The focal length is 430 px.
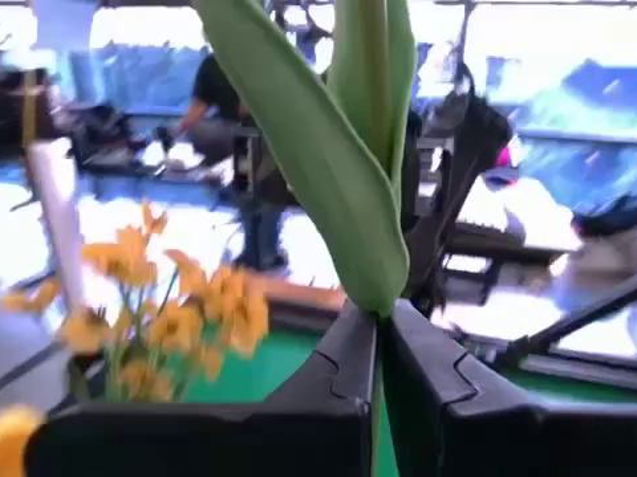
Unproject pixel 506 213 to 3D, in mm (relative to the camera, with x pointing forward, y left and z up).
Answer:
(967, -433, 56)

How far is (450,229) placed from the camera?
563mm

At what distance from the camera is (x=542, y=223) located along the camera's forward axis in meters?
0.94

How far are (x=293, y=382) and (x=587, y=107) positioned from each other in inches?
119.06

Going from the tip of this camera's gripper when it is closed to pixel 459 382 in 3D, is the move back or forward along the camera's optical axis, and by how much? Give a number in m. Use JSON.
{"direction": "back", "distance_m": 0.046}

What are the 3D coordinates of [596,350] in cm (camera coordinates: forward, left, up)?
(58.4, -39.6, -16.0)

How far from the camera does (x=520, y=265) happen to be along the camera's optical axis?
0.85m

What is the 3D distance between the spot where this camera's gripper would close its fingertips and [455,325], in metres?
0.57

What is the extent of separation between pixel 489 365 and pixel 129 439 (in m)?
0.62

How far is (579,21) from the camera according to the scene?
7.824ft

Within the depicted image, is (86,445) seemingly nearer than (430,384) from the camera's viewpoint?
Yes

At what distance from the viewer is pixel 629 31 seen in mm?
2310

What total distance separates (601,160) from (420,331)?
3047mm

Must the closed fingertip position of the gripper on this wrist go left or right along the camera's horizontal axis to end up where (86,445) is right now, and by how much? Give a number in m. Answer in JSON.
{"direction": "left", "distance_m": 0.035}

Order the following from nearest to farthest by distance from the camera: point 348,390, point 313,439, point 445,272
point 313,439
point 348,390
point 445,272

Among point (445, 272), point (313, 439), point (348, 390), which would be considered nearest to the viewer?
point (313, 439)

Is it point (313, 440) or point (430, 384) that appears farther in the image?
point (430, 384)

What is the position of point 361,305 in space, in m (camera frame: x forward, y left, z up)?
(0.097, -0.010, -0.015)

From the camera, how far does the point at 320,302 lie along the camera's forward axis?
74.3cm

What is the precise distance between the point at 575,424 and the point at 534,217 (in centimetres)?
106.7

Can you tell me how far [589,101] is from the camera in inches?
97.40

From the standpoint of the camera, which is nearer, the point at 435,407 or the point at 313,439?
the point at 313,439

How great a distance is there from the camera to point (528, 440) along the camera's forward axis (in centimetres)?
3.8

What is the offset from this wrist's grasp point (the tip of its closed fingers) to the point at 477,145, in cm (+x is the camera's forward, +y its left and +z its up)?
(46.9, -20.2, 14.8)

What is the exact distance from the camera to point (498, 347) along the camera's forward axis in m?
0.59

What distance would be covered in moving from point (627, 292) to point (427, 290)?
0.24 metres

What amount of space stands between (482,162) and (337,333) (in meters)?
0.57
